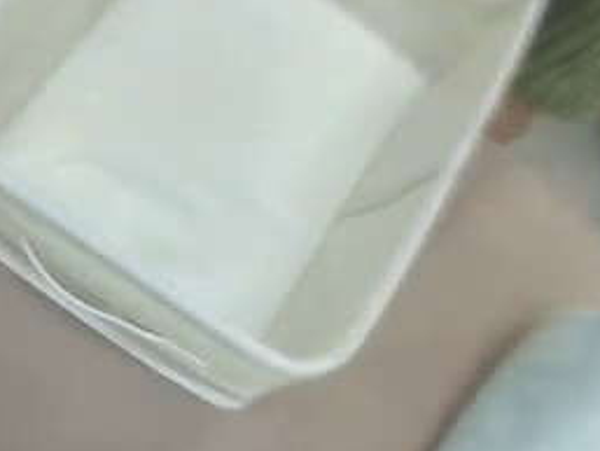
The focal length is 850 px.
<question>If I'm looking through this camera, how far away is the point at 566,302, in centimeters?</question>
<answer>approximately 58.5 centimeters</answer>
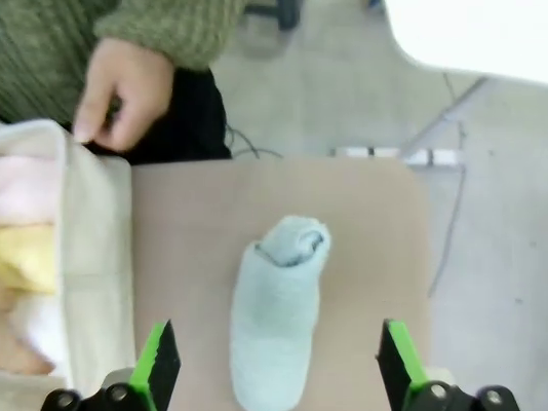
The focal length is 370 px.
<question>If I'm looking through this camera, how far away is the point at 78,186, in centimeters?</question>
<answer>approximately 28.6 centimeters</answer>
